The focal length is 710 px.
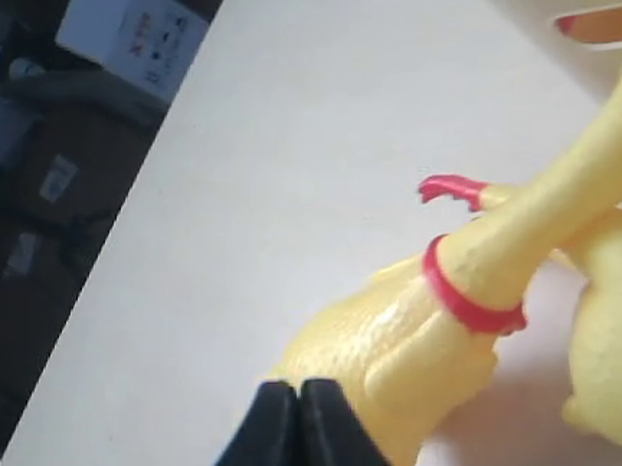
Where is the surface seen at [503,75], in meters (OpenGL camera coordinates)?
(0.124, 0.102, -0.465)

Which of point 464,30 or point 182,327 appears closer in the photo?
point 464,30

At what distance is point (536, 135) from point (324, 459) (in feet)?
1.209

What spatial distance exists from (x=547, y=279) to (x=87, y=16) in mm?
1363

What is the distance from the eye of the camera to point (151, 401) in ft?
2.024

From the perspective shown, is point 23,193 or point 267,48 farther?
point 23,193

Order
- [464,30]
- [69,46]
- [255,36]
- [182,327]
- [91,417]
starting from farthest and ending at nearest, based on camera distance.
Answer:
[69,46] → [255,36] → [91,417] → [182,327] → [464,30]

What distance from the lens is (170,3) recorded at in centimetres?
160.8

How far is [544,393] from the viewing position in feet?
1.141

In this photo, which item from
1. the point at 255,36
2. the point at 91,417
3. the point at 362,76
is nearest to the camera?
the point at 362,76

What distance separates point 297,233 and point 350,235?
6.4 cm

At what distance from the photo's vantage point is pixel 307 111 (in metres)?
0.625

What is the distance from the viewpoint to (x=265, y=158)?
646 mm

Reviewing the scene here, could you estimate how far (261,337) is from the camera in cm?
53.7

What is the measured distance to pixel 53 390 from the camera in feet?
2.561

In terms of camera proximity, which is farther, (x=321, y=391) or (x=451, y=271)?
(x=451, y=271)

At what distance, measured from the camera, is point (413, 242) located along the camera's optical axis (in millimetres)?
459

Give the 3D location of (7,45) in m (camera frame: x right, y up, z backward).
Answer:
(-0.897, 0.556, -2.106)

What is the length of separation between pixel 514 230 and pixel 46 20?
6.314 feet

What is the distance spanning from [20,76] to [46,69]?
6.81 inches

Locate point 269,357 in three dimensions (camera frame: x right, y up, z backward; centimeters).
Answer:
(-3.0, -9.1, -51.8)

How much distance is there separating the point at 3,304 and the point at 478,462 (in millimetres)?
1654

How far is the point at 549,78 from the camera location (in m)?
0.435
